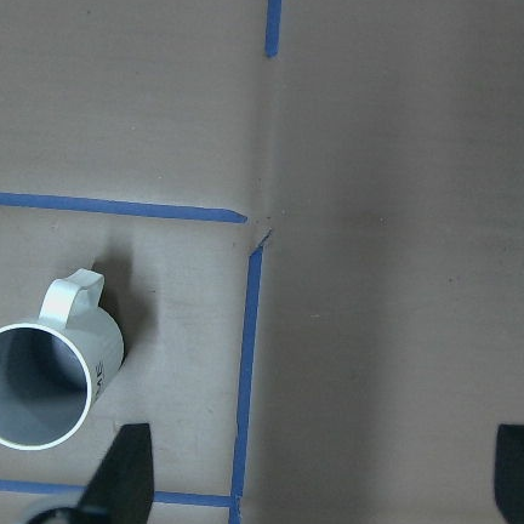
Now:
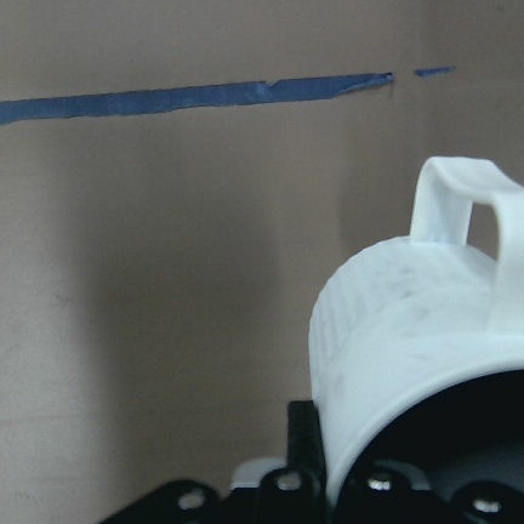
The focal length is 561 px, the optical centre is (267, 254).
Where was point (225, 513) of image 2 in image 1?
on the gripper
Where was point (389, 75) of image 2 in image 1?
out of view
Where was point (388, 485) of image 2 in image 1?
on the gripper
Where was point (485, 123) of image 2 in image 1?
out of view
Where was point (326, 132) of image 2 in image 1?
out of view
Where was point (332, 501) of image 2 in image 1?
on the gripper
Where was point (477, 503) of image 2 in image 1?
on the gripper
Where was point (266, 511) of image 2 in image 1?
on the gripper
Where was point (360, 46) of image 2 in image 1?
out of view
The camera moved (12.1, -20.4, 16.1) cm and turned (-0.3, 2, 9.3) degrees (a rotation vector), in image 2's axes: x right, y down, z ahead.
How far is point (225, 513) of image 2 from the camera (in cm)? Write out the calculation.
In image 1: it moves with the camera, so can't triangulate
Depth ≈ 10.9 cm
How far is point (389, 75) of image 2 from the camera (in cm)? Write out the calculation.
In image 1: out of view, so can't triangulate
Depth ≈ 24.9 cm
